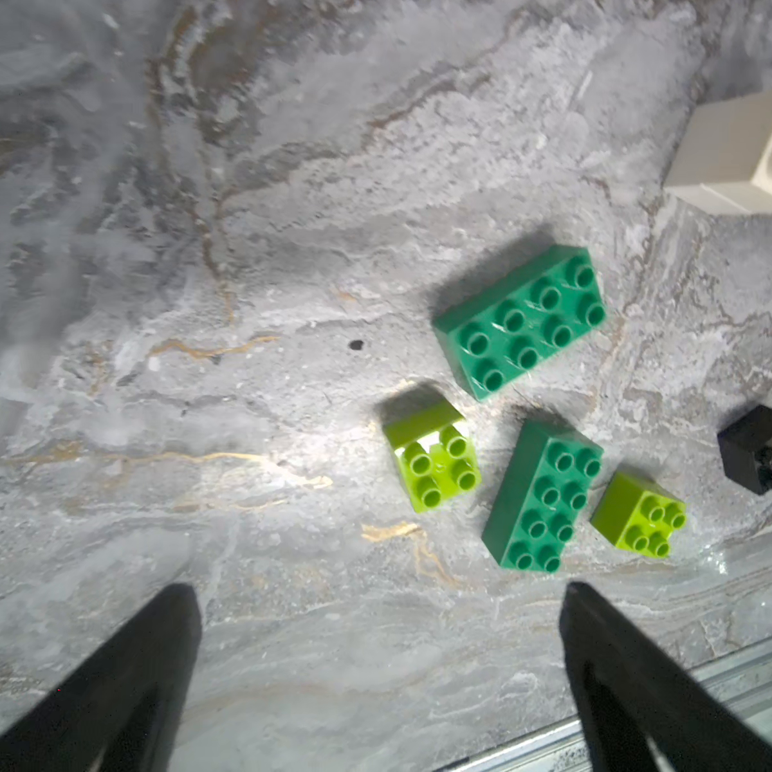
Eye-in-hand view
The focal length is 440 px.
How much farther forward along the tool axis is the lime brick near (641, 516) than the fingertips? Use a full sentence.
The along-axis distance from the fingertips to the lime brick near (641, 516) works out to 9.6 cm.

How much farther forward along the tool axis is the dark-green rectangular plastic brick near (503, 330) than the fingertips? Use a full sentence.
The along-axis distance from the fingertips to the dark-green rectangular plastic brick near (503, 330) works out to 8.7 cm.

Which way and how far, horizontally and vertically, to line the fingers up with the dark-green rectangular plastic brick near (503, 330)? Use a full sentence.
To aim the arm at the dark-green rectangular plastic brick near (503, 330), jog it 4.5 cm to the right and 2.7 cm up.

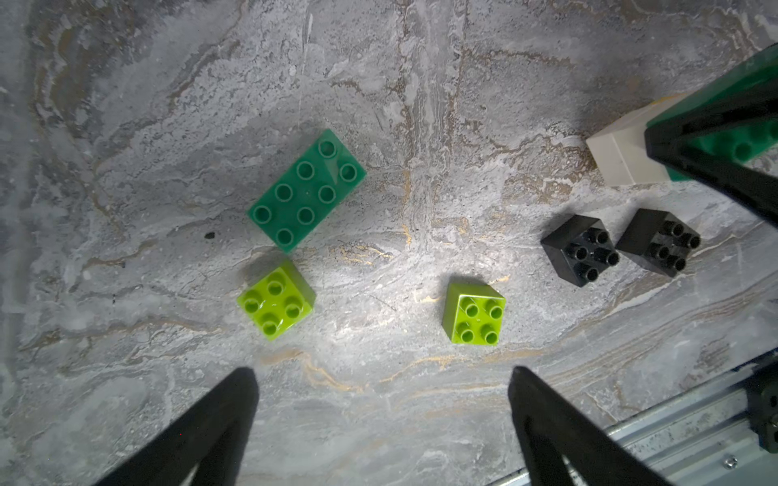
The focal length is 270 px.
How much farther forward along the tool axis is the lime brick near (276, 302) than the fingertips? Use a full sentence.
The along-axis distance from the fingertips to the lime brick near (276, 302) works out to 6.0 cm.

